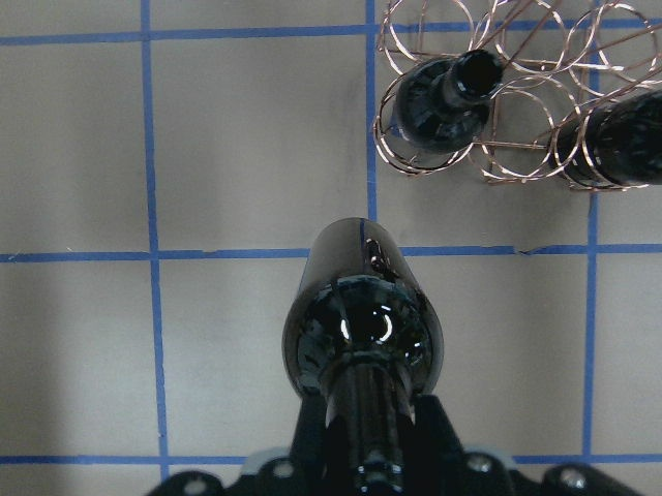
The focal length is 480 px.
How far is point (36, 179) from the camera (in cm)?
53.0
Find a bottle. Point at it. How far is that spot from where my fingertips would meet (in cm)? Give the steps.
Where the fingertips would meet: pixel (369, 424), depth ≈ 16.0 cm
Bottle: pixel (624, 131), depth ≈ 36.3 cm
Ahead = object depth - fingertip depth = 36.3 - 16.0 = 20.3 cm
Right of the fingertips ≈ 20.8 cm
Down from the fingertips ≈ -14.6 cm
Total distance = √(ahead² + right² + down²) = √(20.3² + 20.8² + (-14.6)²) = 32.5 cm
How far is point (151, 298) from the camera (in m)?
0.537
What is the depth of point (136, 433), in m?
0.551
